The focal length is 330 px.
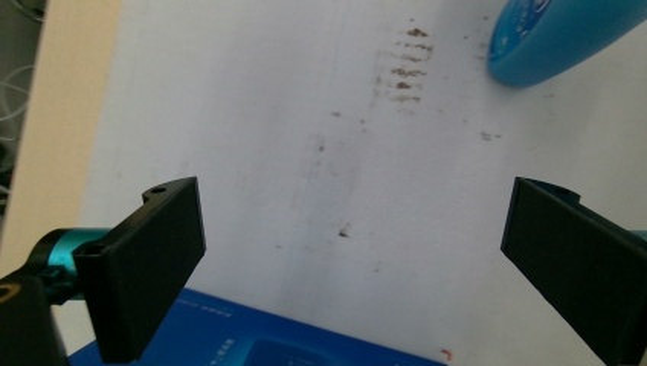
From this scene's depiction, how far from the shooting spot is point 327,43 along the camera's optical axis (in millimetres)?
282

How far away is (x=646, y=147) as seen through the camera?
26.3 centimetres

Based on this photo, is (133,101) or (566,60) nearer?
(566,60)

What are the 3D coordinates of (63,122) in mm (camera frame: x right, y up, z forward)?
(-252, 58, 318)

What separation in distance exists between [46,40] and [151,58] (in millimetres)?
120

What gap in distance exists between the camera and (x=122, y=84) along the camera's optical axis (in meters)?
0.299

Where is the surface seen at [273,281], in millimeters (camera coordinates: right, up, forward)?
(-44, -87, 291)

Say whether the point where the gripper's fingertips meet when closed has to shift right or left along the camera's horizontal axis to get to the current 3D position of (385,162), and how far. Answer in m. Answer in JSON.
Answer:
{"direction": "right", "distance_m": 0.042}

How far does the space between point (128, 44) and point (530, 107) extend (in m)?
0.352

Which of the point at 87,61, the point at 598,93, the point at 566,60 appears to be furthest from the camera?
the point at 87,61

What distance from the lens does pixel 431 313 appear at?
0.280 meters

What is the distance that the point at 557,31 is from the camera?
0.612 feet

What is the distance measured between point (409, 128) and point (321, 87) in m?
0.083

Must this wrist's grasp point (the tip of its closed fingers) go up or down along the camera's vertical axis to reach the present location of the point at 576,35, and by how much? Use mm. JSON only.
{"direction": "up", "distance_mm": 89}

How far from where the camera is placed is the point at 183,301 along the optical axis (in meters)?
0.276

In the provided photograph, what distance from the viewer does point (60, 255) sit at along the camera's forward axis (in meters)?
0.074

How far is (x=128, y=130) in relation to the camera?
0.299m

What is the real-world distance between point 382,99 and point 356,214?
3.91 inches

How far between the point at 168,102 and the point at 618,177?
384mm

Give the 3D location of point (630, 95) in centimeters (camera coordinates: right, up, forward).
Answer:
(24.5, 7.0, 26.3)

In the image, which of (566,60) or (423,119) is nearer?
(566,60)

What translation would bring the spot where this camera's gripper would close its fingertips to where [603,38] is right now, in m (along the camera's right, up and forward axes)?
(0.142, 0.085, 0.064)

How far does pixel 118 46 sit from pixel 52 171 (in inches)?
5.44

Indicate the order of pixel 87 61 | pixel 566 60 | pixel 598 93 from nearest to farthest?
1. pixel 566 60
2. pixel 598 93
3. pixel 87 61

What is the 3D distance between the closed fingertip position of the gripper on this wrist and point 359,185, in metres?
0.170

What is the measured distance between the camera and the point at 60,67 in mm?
317

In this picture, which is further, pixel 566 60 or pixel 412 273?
pixel 412 273
